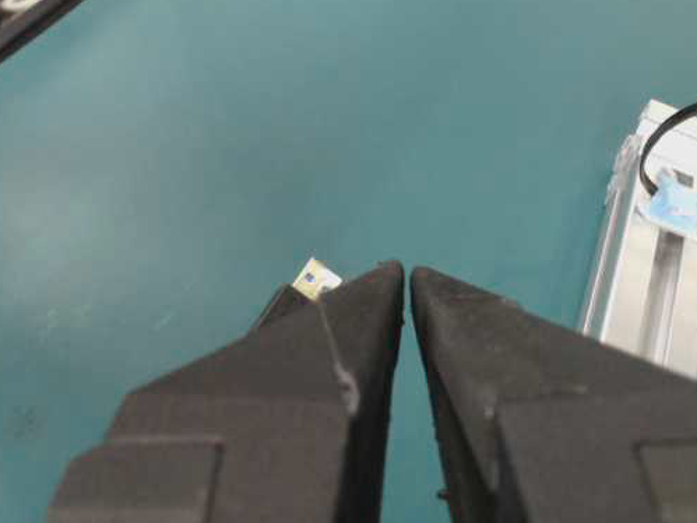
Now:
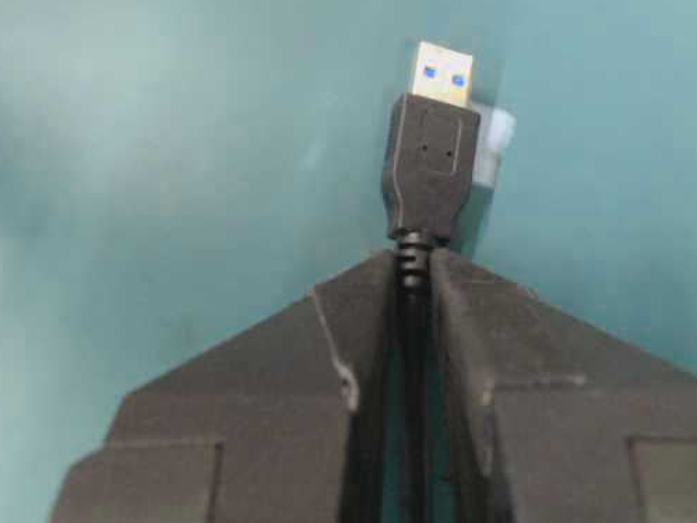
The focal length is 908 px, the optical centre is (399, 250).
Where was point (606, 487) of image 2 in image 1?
on the gripper
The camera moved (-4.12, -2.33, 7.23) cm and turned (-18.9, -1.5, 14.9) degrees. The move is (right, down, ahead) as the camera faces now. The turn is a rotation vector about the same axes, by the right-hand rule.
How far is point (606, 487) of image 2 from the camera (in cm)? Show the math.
In image 1: it moves with the camera, so can't triangulate
Depth by eye ≈ 7.0 cm
